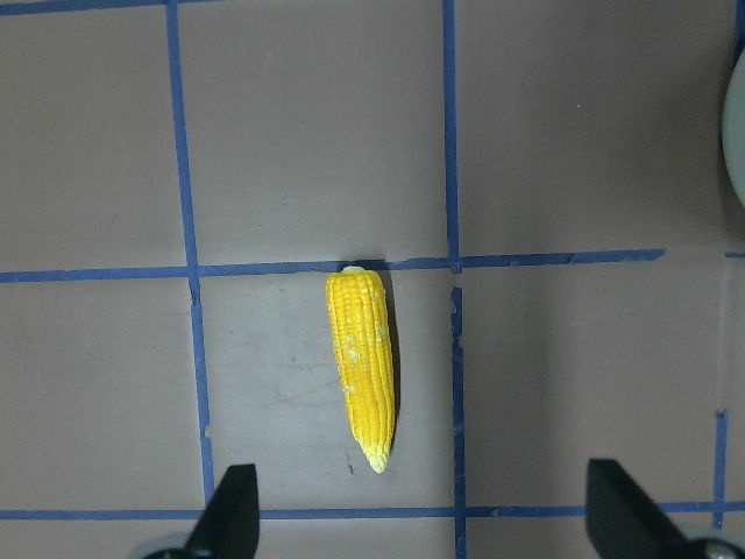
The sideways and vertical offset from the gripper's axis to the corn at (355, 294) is 3.1 centimeters to the left and 1.4 centimeters up.
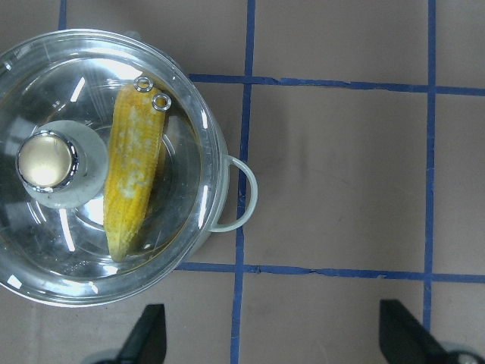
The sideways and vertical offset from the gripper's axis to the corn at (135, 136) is 12.0 centimeters to the left and 8.1 centimeters up.
